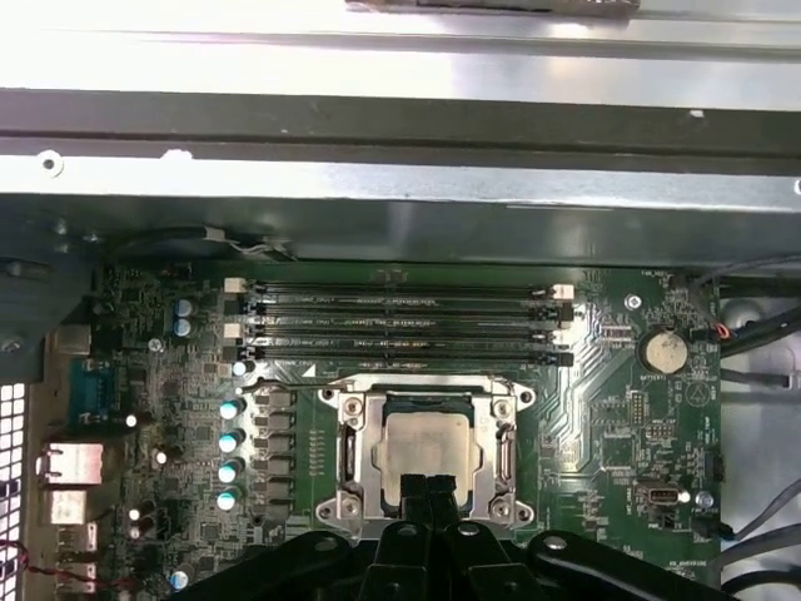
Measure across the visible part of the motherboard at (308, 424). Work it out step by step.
True size: about 29.9 cm
Endpoints: (73, 433), (720, 409)
Size in pixels = sqrt((720 - 73)^2 + (433 - 409)^2) = 647 px
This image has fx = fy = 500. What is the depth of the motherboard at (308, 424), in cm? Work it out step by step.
Distance = focal length * true size / size in pixels = 500 * 29.9 / 647 = 23.1 cm
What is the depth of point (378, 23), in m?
0.27
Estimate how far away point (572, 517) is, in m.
0.23
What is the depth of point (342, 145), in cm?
8.9
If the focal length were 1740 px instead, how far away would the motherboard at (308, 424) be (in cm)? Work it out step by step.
Distance = focal length * true size / size in pixels = 1740 * 29.9 / 647 = 80.4 cm
